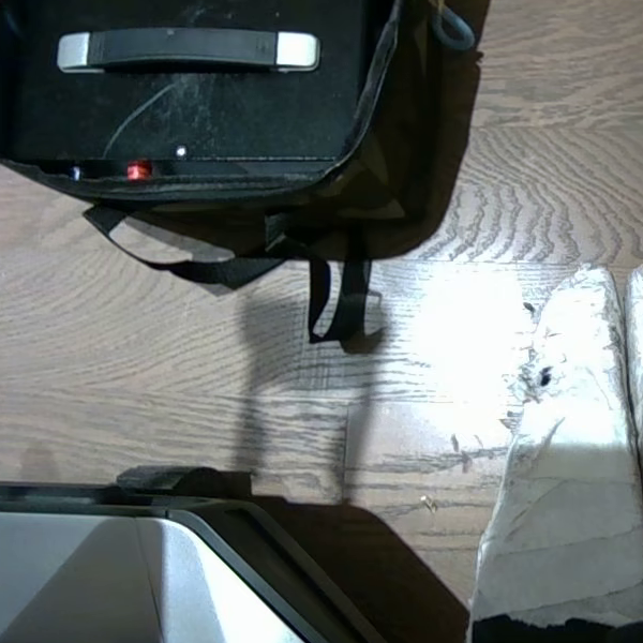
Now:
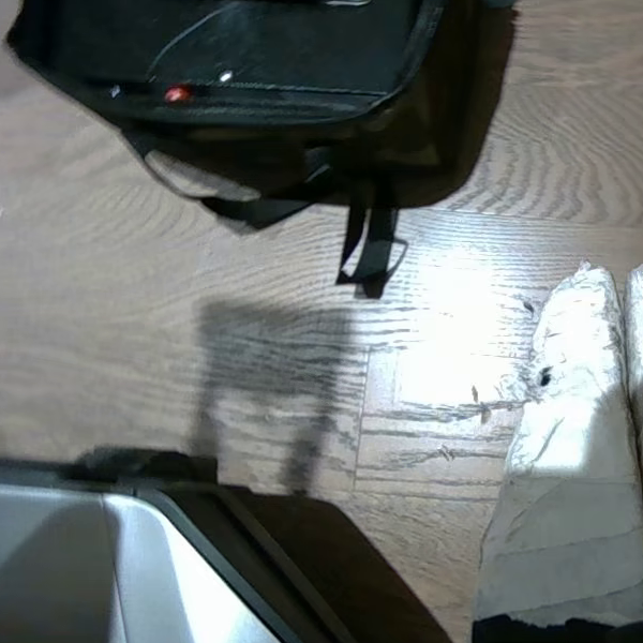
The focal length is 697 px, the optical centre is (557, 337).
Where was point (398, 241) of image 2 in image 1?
[372, 293]
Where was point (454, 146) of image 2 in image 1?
[421, 195]
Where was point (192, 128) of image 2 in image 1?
[152, 203]
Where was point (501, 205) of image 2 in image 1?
[472, 251]
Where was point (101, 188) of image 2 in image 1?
[81, 255]
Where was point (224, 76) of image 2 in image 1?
[179, 151]
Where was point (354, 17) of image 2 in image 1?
[304, 83]
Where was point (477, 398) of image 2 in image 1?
[457, 447]
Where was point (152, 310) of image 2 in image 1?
[136, 374]
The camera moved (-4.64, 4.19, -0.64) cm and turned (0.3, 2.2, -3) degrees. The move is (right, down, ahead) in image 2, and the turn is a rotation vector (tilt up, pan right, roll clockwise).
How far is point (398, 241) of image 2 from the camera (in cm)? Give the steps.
In image 1: (372, 293)
Lens distortion: small
Corrected for the turn = (372, 293) rotated by (-0.3, -2.2, 3) degrees = (346, 286)
Disparity in x = 346 - 398 = -52 px
Pixels from centre = 346 - 557 = -211 px
Depth = (focal length · move right - pixels from centre · move ahead) / disparity = (697 · (-4.64) - (-211) · (-0.64)) / (-52) = (-3234.08 - 135.04) / (-52) = -3369.12 / (-52) = 64.8 cm
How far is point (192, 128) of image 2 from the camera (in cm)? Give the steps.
In image 1: (152, 203)
Lens distortion: small
Corrected for the turn = (152, 203) rotated by (-0.3, -2.2, 3) degrees = (124, 182)
Disparity in x = 124 - 192 = -68 px
Pixels from centre = 124 - 557 = -433 px
Depth = (focal length · move right - pixels from centre · move ahead) / disparity = (697 · (-4.64) - (-433) · (-0.64)) / (-68) = (-3234.08 - 277.12) / (-68) = -3511.2 / (-68) = 51.6 cm
